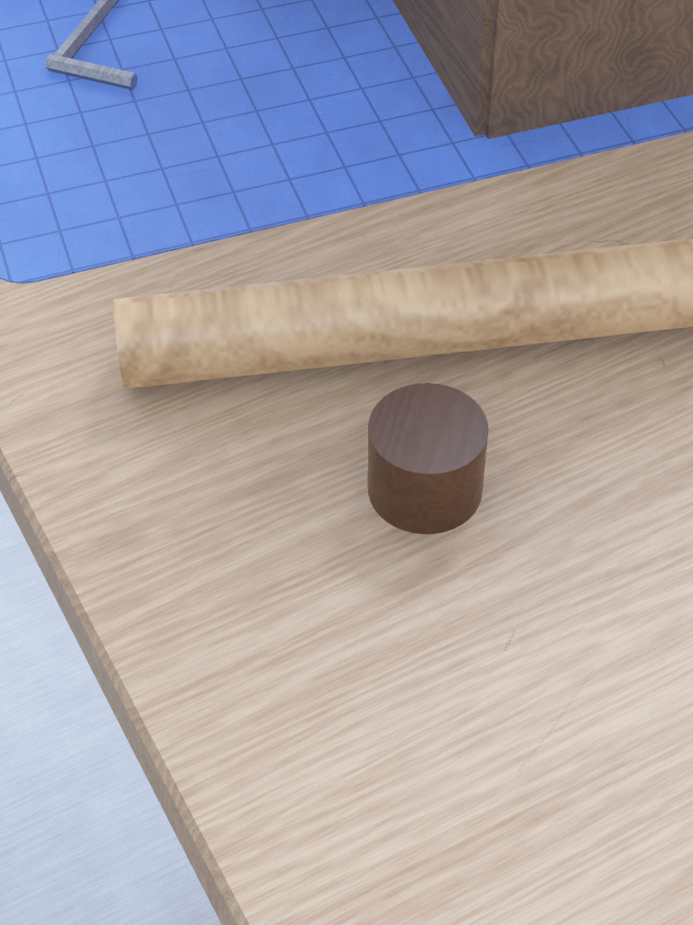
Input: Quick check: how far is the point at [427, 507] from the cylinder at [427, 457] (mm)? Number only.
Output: 14
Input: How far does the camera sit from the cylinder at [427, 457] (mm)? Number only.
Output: 373
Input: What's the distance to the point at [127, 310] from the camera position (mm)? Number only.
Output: 405
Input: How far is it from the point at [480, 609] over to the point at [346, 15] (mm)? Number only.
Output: 254
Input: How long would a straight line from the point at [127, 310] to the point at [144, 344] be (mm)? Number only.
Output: 11
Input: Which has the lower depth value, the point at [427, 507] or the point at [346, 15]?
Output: point at [427, 507]
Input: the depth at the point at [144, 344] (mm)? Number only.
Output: 403
